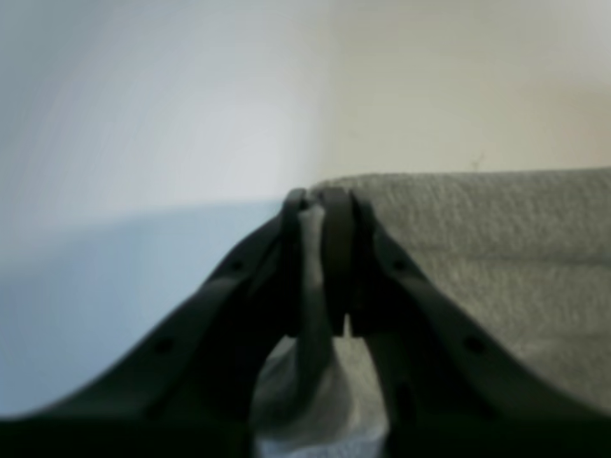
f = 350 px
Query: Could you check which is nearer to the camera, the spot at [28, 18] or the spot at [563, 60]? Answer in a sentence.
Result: Checking the spot at [28, 18] against the spot at [563, 60], the one with less depth is the spot at [563, 60].
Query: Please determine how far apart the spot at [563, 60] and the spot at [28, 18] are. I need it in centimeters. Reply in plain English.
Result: Straight-line distance, the spot at [563, 60] to the spot at [28, 18]: 37.9 cm.
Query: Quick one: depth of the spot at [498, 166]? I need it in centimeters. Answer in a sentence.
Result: From the lens, the spot at [498, 166] is about 20.0 cm away.
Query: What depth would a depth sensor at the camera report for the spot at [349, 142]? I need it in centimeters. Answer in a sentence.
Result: From the look of it, the spot at [349, 142] is 21.4 cm from the camera.
